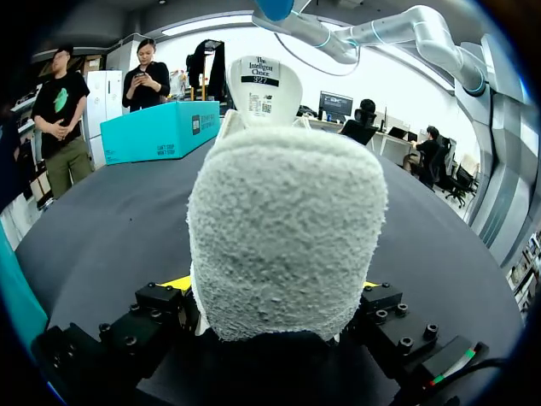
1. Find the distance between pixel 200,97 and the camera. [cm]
About 216.6 cm
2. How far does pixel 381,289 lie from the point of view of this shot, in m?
About 0.066 m
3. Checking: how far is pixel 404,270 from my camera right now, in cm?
About 13.6 cm
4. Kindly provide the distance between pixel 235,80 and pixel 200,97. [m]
About 2.699 m
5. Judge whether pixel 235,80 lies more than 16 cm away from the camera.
No
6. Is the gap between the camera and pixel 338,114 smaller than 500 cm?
Yes
